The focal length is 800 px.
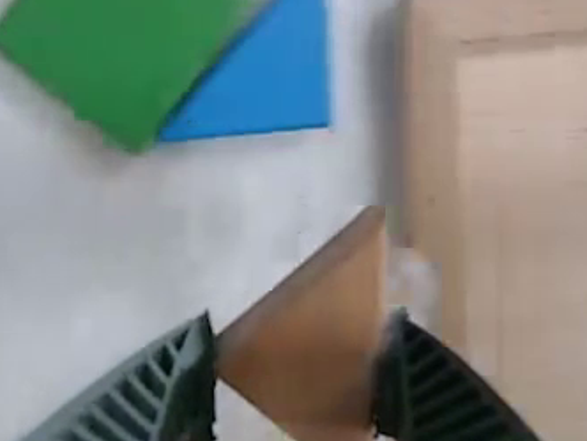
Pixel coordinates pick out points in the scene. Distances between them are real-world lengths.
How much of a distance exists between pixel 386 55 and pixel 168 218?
56 millimetres

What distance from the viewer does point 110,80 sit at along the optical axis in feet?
0.496

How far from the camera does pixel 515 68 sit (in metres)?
0.169

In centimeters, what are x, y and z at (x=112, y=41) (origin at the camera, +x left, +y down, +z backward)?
(3.4, -3.4, -15.0)

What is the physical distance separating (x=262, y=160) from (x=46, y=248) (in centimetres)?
4.8

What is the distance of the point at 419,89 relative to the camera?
0.167 metres

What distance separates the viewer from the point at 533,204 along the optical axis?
6.81 inches

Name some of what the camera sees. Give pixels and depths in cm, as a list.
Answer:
- square wooden tray [556, 261]: 17.5 cm
- green square [117, 16]: 15.0 cm
- tan wooden triangle [312, 344]: 11.5 cm
- light blue triangle [269, 69]: 15.5 cm

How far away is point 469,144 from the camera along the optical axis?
0.170 metres

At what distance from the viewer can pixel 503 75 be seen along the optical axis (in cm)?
16.9

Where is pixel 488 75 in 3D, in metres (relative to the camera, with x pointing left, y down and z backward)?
(-0.041, -0.030, -0.168)

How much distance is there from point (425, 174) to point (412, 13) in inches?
1.31

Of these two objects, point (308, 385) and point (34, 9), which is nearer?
point (308, 385)

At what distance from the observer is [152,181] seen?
0.163m

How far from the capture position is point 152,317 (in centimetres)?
16.6

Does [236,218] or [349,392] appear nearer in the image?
[349,392]

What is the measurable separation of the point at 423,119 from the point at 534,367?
60mm

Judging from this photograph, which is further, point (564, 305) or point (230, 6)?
point (564, 305)
